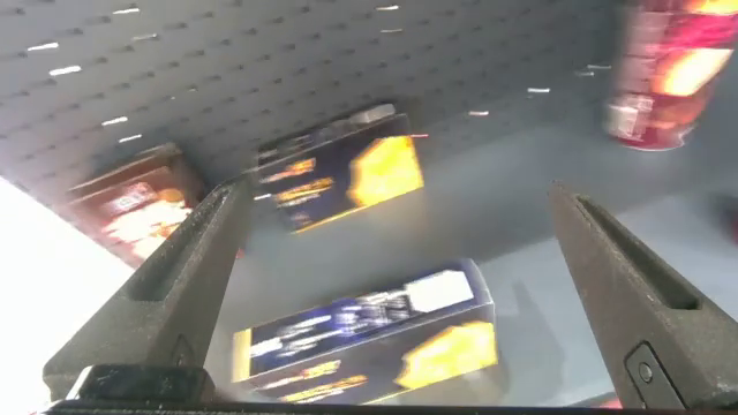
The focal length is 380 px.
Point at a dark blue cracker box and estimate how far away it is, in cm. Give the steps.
Position in the image: (398, 338)
Edges: (242, 385), (492, 307)
Apparent span = √((492 - 242)² + (385 - 307)²) = 262 px
Actual span ≈ 17.1 cm
Distance from the camera = focal length × actual span / apparent span = 380 × 17.1 / 262 = 24.8 cm
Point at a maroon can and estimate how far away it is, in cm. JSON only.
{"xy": [680, 39], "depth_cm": 30.5}
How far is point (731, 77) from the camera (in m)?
0.425
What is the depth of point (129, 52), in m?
0.318
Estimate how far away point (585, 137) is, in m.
0.428
